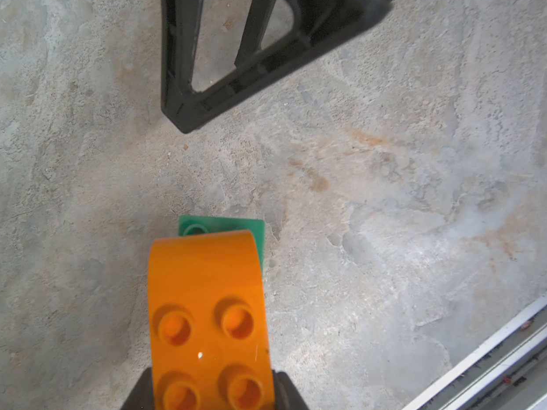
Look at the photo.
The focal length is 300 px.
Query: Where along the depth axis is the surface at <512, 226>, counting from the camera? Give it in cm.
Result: 21.2
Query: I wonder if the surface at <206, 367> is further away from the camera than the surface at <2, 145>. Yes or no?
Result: No.
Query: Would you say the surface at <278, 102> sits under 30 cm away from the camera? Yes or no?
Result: Yes.
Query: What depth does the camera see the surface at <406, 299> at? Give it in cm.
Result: 20.1
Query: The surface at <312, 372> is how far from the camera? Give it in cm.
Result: 19.1
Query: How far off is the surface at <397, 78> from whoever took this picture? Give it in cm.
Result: 21.2
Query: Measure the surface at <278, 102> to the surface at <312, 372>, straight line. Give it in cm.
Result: 16.5
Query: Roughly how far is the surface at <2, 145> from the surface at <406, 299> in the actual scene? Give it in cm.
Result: 28.9
